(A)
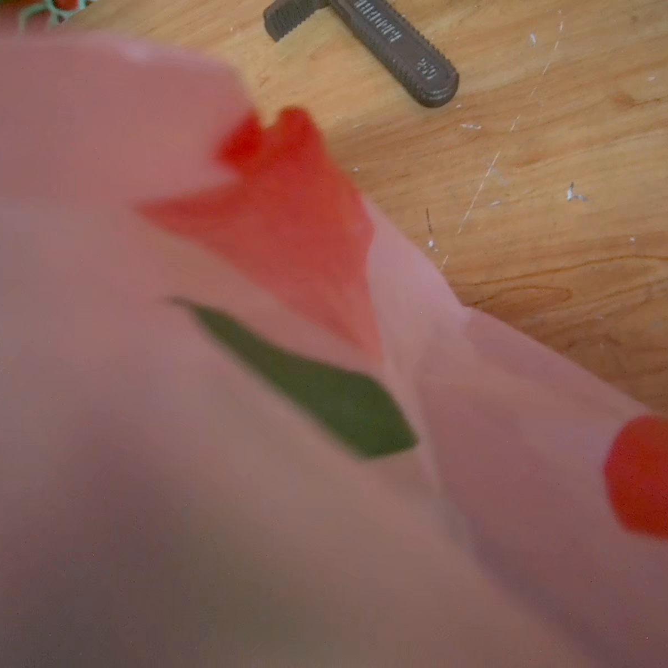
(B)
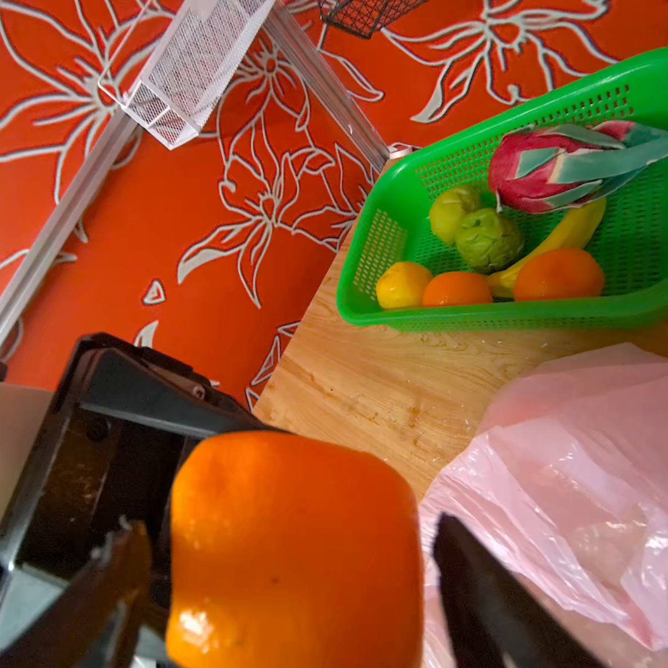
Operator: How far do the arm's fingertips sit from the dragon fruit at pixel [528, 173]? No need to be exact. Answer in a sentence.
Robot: The distance from the fingertips to the dragon fruit at pixel [528, 173] is 17 inches.
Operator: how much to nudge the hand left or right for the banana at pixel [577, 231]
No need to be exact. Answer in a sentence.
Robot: Seen from the wrist camera, the banana at pixel [577, 231] is offset from the fingertips by 12 inches right.
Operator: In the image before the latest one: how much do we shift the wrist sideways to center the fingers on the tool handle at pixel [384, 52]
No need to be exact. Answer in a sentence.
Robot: The lateral shift required before the jaws line up with the tool handle at pixel [384, 52] is 2 inches right.
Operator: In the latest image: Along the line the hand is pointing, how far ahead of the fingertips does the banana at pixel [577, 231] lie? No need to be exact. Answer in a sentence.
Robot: For the fingertips to be even with the banana at pixel [577, 231], the arm must advance 13 inches.
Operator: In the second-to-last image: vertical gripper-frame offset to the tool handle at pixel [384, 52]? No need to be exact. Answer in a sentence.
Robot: The gripper's vertical error to the tool handle at pixel [384, 52], expressed in its own frame, is 5 inches up.
